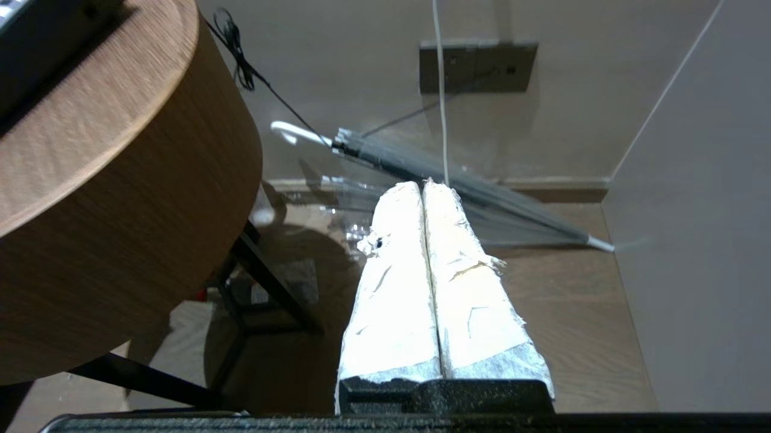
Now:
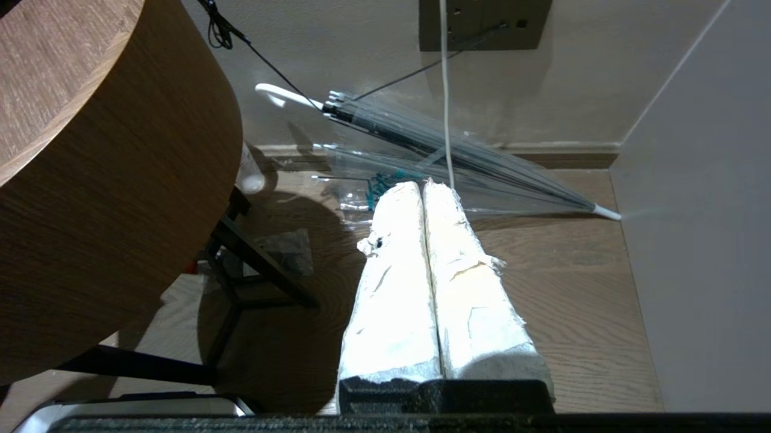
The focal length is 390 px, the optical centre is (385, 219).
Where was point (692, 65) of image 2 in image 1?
[666, 106]
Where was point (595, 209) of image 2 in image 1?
[589, 241]
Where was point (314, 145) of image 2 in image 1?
[323, 179]
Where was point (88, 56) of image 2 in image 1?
[146, 88]
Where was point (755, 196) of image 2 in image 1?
[728, 221]
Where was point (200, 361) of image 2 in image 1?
[205, 385]
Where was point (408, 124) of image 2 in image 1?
[410, 160]
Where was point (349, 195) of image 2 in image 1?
[354, 226]
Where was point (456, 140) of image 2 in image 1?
[454, 174]
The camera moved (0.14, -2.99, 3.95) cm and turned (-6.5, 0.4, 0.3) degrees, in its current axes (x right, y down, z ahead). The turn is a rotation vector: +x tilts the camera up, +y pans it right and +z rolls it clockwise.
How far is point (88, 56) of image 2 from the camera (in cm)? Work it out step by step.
In image 1: (146, 88)
Lens distortion: small
With the camera's turn undone = (146, 88) rotated by (6.5, -0.4, -0.3) degrees = (130, 37)
Parallax in x = 130 − 88 = 42 px
Pixels from centre = 130 − 385 = -255 px
Depth = (focal length × move right − pixels from centre × move ahead) / parallax = (390 × 0.14 − (-255) × 3.95) / 42 = (54.6 − (-1007.25)) / 42 = 1061.85 / 42 = 25.3 cm
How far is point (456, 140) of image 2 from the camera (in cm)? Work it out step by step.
In image 1: (454, 174)
Lens distortion: small
With the camera's turn undone = (454, 174) rotated by (6.5, -0.4, -0.3) degrees = (452, 128)
Parallax in y = 128 − 140 = -12 px
Pixels from centre = 128 − 219 = -91 px
Depth = (focal length × move down − pixels from centre × move ahead) / parallax = (390 × (-2.99) − (-91) × 3.95) / (-12) = (-1166.1 − (-359.45)) / (-12) = -806.65 / (-12) = 67.2 cm
